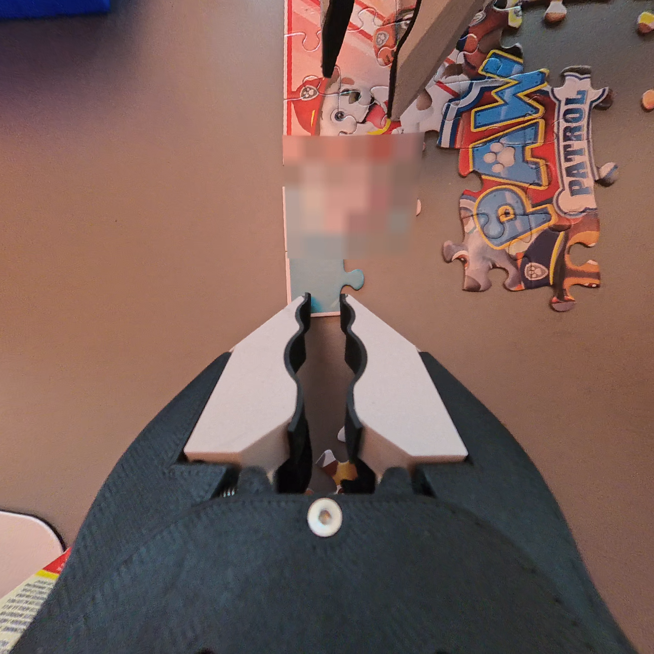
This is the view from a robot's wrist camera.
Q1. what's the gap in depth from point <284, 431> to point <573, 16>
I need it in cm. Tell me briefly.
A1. The depth of point <573, 16> exceeds that of point <284, 431> by 7.8 cm.

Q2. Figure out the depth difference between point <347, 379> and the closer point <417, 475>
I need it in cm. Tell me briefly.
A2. Compared with point <417, 475>, point <347, 379> is farther from the lens by 9.0 cm.

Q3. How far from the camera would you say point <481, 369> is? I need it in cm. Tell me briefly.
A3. The estimated depth of point <481, 369> from the camera is 14.4 cm.

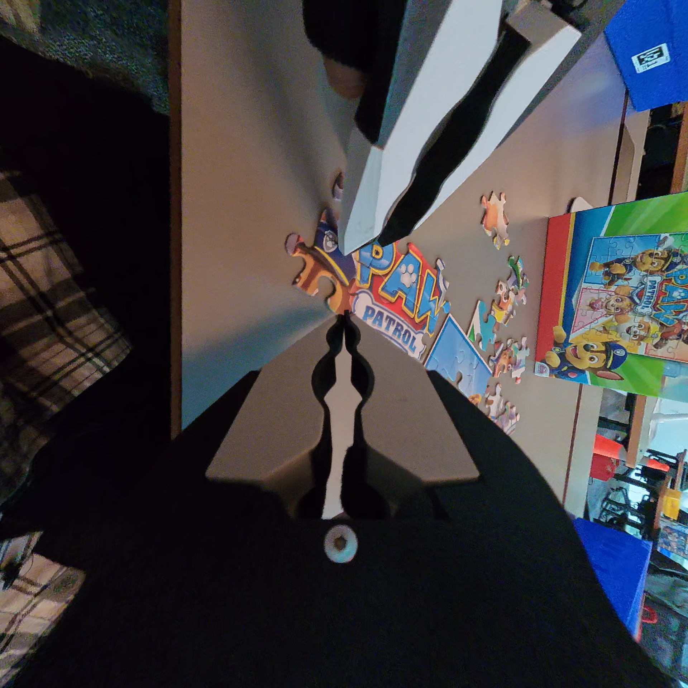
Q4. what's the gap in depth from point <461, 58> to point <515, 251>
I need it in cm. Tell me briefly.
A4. The depth of point <515, 251> exceeds that of point <461, 58> by 20.3 cm.

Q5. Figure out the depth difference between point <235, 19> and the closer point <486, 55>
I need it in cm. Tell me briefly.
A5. Compared with point <486, 55>, point <235, 19> is farther from the lens by 3.0 cm.

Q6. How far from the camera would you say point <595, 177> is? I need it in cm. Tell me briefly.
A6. The estimated depth of point <595, 177> from the camera is 39.9 cm.

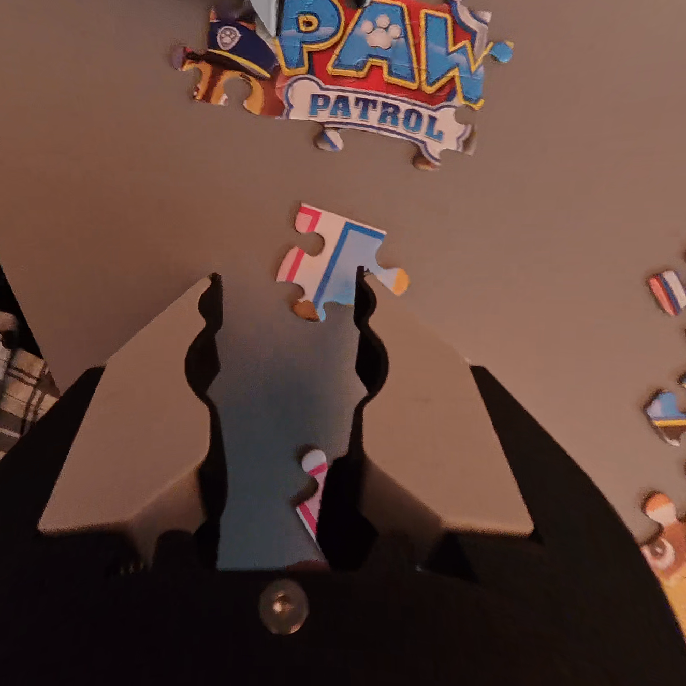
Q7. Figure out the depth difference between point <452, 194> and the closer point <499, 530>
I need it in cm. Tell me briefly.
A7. Compared with point <499, 530>, point <452, 194> is farther from the lens by 10.4 cm.

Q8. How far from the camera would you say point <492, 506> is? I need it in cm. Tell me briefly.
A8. The estimated depth of point <492, 506> from the camera is 7.0 cm.

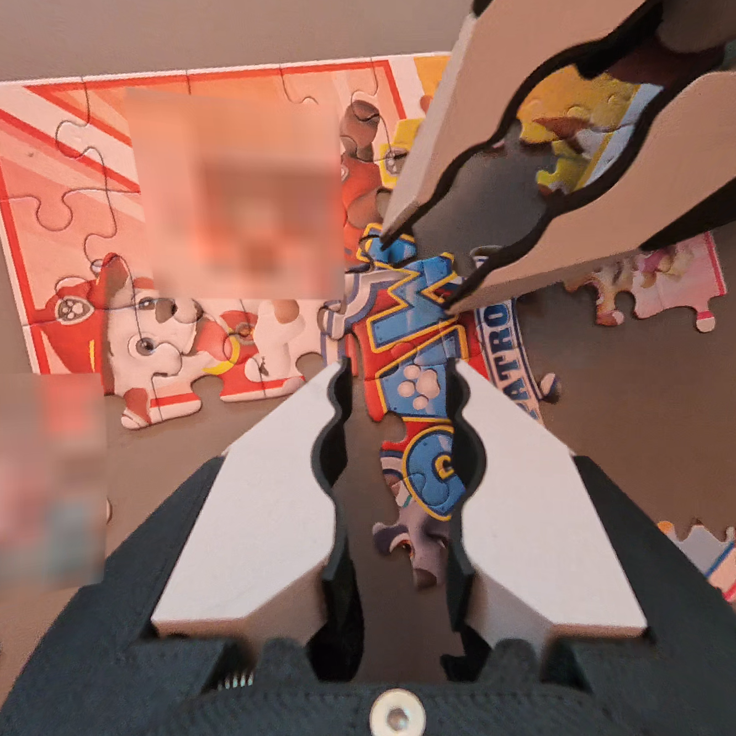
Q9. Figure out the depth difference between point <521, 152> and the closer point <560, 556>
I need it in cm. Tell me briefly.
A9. Compared with point <560, 556>, point <521, 152> is farther from the lens by 11.7 cm.

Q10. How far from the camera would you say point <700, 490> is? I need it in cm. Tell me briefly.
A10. The estimated depth of point <700, 490> from the camera is 17.2 cm.

